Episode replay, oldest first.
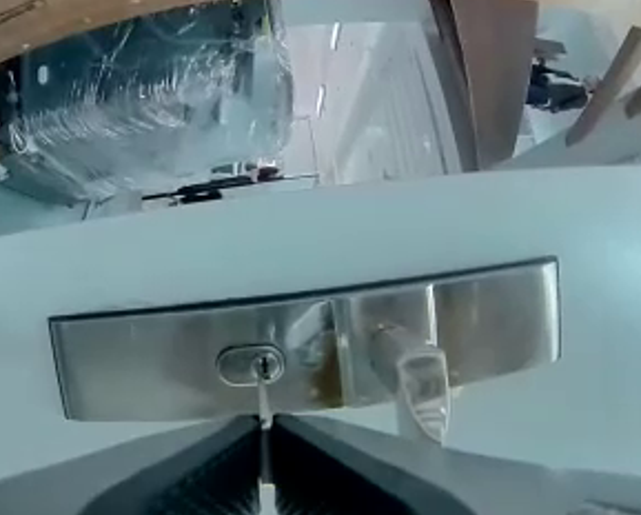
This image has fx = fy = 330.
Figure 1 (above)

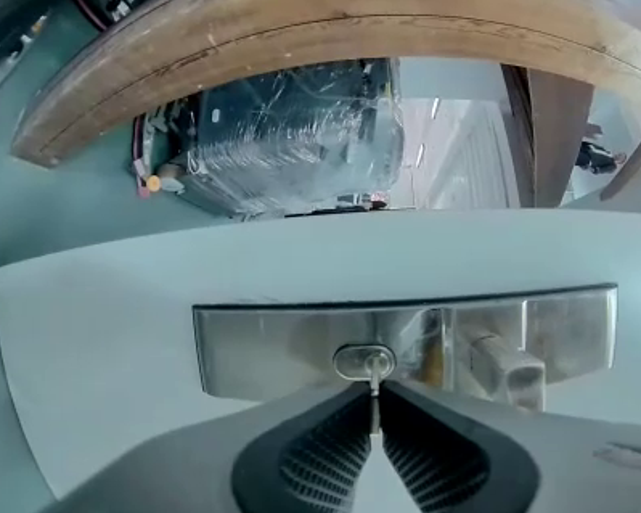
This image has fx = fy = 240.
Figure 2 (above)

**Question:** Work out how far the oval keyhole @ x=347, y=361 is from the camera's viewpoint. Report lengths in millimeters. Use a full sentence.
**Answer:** The oval keyhole @ x=347, y=361 appears at a camera distance of 133 millimeters.

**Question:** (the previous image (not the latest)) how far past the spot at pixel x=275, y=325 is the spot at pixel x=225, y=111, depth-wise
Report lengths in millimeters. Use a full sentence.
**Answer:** The distance from the camera to the spot at pixel x=225, y=111 exceeds that to the spot at pixel x=275, y=325 by 648 millimeters.

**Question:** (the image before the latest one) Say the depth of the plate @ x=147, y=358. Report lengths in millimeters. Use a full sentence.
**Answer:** Looking through the camera, the plate @ x=147, y=358 is about 163 millimeters away.

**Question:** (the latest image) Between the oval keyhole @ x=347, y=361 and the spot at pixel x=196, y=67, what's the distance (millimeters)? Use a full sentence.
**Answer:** The spot at pixel x=196, y=67 lies at a distance from the oval keyhole @ x=347, y=361 of about 472 millimeters.

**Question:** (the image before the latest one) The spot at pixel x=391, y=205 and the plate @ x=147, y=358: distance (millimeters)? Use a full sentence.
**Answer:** A string stretched from the spot at pixel x=391, y=205 to the plate @ x=147, y=358 would measure 160 millimeters.

